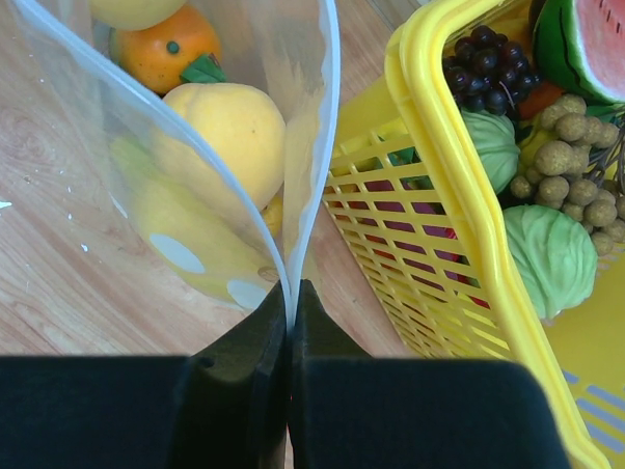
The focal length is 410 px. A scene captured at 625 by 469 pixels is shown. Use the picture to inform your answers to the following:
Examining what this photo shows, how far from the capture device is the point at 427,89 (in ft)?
0.482

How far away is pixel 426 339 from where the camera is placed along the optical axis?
0.356 meters

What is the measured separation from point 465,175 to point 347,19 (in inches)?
11.93

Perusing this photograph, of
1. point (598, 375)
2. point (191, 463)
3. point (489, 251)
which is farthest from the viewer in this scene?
point (598, 375)

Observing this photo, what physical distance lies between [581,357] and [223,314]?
1.024 feet

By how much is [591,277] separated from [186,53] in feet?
1.079

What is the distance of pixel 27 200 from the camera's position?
11.79 inches

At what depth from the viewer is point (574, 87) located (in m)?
0.334

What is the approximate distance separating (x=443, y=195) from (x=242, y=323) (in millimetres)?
113

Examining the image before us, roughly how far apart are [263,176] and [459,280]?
0.132 m

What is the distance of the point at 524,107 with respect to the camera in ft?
1.288

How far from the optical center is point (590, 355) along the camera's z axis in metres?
0.338

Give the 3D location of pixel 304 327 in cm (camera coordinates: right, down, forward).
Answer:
(-0.2, 2.2, 9.7)

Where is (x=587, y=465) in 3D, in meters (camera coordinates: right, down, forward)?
(0.139, 0.117, 0.202)

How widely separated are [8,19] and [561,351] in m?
0.513

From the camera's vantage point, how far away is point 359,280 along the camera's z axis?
41.9 cm

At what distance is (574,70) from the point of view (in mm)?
316

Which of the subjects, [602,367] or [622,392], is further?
[602,367]

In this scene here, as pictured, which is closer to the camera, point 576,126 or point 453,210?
point 453,210

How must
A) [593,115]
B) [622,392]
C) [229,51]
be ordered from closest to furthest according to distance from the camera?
[229,51] < [622,392] < [593,115]

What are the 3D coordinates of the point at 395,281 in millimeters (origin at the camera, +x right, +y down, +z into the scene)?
(69, 39, 337)

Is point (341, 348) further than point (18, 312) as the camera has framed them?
No

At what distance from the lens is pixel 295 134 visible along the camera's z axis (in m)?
0.205
